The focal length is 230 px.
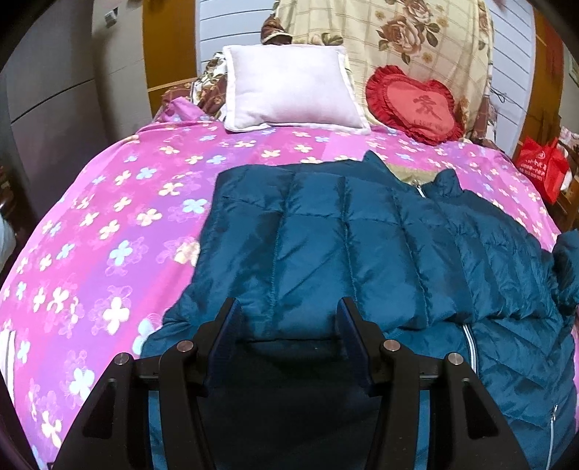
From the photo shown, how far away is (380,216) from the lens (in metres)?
0.213

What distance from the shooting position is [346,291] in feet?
0.521

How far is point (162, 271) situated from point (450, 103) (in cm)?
116.8

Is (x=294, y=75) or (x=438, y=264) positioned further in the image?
(x=294, y=75)

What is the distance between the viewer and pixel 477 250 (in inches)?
7.32

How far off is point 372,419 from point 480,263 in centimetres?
18.9

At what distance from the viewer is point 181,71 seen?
32.05 inches

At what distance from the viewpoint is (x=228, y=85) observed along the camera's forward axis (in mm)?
556

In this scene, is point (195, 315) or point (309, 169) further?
point (309, 169)

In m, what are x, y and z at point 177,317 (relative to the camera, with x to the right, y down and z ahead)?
(-0.087, 0.062, 0.150)

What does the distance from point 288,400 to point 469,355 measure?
0.162m

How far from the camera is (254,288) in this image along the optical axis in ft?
0.518

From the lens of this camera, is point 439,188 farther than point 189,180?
No

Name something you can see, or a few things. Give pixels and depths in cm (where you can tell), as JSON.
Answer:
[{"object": "white pillow", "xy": [290, 93], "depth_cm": 53.6}, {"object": "floral blanket", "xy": [400, 41]}, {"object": "pink flowered bedspread", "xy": [106, 236], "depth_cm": 25.2}, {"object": "dark teal quilted puffer jacket", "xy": [364, 254], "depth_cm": 18.0}, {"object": "red heart cushion", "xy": [415, 104], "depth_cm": 67.2}]

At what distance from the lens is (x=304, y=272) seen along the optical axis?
169 millimetres

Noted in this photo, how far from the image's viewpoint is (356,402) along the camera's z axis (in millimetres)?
113

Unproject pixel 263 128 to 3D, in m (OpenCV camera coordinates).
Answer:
(-0.069, -0.277, 0.539)

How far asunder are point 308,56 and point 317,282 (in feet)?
2.384
